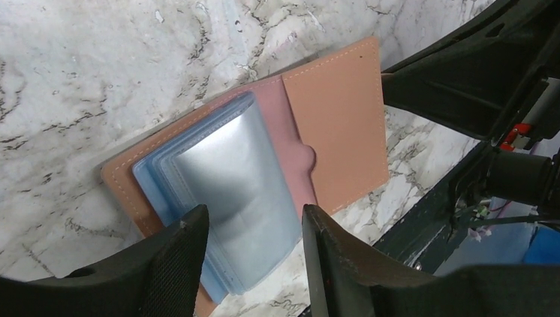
How far is the point at [280, 207] from where the picture was taken in millimetres? Answer in a sentence. -> I'd say 185 millimeters.
Distance of the point at [406, 96] from the lens in millimetres? Tell me briefly. -> 219 millimeters.
Need depth of the point at [43, 83] from the camera. Use millimetres. Answer in a sentence. -> It's roughly 117 millimeters from the lens.
What margin of depth does the point at [555, 164] have over the point at [360, 234] in millimetres? Tell me briefly. -> Looks like 96 millimeters.
